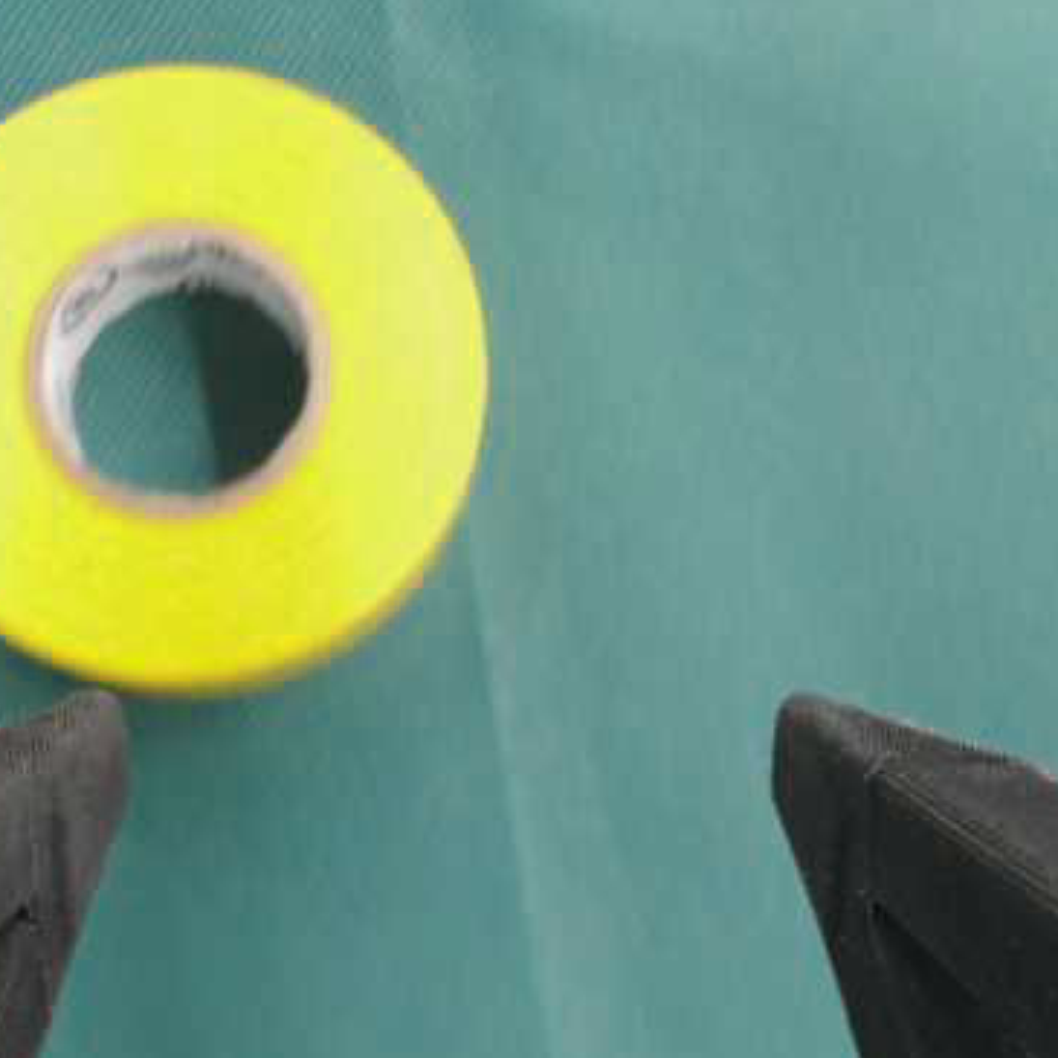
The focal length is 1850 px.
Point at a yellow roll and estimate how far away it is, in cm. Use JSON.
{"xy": [149, 181], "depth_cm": 22.3}
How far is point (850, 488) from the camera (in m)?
0.238
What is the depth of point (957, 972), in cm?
12.0
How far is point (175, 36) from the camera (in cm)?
24.6
